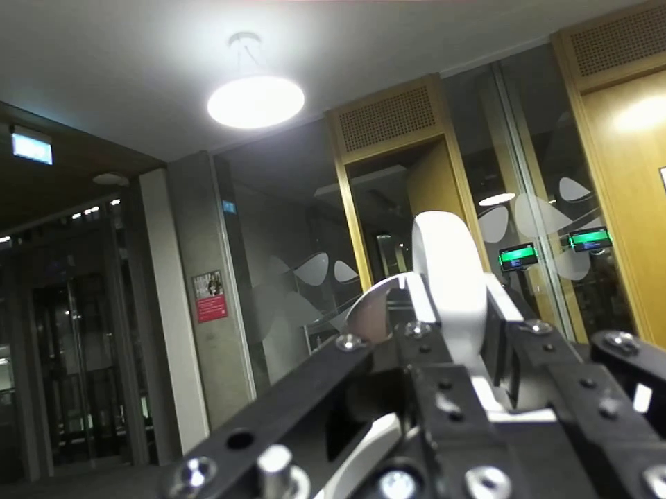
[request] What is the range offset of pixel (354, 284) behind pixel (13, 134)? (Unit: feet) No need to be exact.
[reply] The range offset of pixel (354, 284) beyond pixel (13, 134) is 3 feet.
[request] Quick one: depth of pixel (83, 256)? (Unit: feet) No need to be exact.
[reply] Pixel (83, 256) has a depth from the camera of 17 feet.
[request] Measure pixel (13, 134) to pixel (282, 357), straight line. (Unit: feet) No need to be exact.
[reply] A straight line from pixel (13, 134) to pixel (282, 357) would be 9 feet long.
